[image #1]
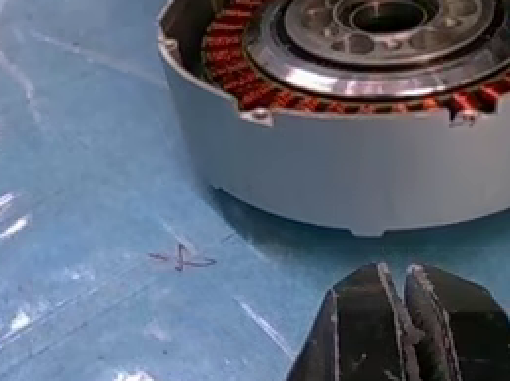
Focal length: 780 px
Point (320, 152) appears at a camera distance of 130 millimeters.
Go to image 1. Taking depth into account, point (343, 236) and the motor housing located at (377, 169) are 26 millimeters apart.
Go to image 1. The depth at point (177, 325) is 138 millimeters.
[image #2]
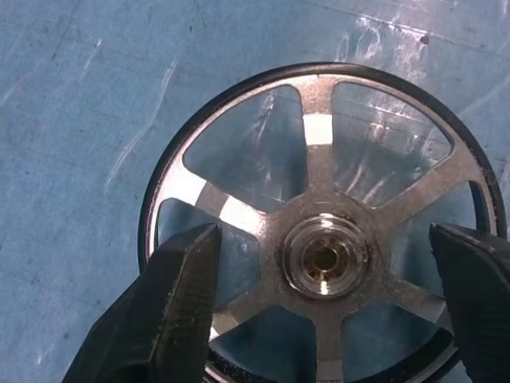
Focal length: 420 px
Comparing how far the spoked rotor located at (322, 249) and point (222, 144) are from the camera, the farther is point (222, 144).
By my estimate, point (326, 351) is 98 millimeters from the camera.
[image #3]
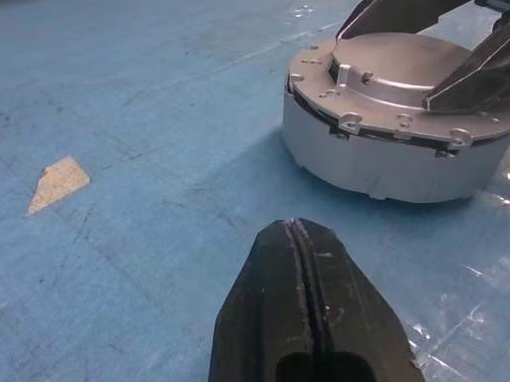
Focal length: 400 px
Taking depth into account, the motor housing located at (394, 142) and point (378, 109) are 14 millimeters apart.
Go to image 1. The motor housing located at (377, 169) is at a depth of 129 millimeters.
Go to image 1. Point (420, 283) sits 88 millimeters from the camera.
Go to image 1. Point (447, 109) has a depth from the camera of 131 millimeters.
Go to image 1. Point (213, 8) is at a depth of 173 millimeters.
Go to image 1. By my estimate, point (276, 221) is 156 millimeters from the camera.
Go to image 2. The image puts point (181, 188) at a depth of 103 millimeters.
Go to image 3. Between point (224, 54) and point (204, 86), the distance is 49 millimeters.
